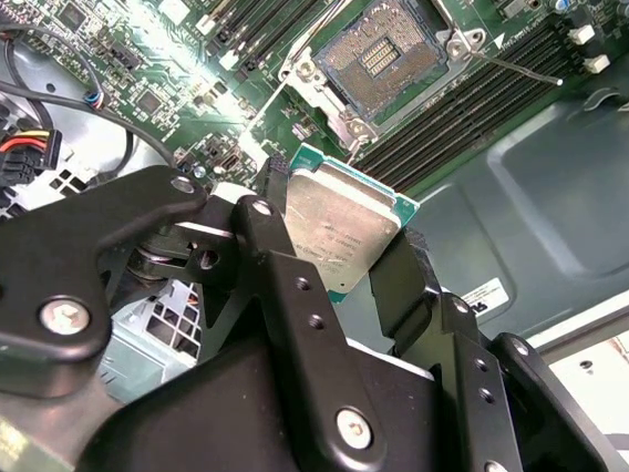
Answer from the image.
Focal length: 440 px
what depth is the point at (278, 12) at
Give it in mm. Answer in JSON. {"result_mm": 235}
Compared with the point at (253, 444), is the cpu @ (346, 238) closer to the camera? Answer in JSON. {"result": false}
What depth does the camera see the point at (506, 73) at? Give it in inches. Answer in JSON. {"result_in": 10.0}
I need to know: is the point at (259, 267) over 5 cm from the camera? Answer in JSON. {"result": true}
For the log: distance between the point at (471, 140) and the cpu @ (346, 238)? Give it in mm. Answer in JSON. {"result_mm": 163}
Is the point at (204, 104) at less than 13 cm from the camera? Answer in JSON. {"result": false}
